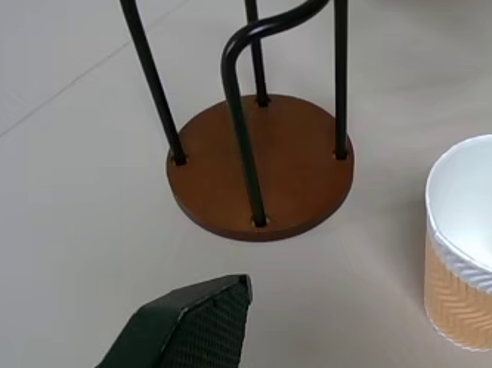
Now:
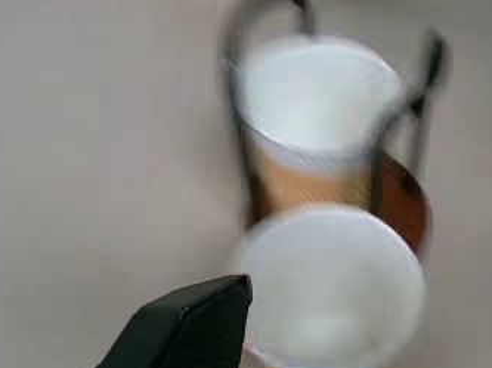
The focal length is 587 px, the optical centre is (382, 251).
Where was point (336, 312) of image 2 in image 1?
out of view
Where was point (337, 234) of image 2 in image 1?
out of view
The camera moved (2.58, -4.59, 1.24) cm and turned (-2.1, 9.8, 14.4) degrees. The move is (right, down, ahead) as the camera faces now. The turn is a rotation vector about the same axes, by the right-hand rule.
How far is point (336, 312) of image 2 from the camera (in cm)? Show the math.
In image 1: out of view, so can't triangulate
Depth by eye ≈ 29.0 cm
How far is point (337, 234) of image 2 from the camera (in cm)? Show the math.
In image 1: out of view, so can't triangulate
Depth by eye ≈ 24.4 cm
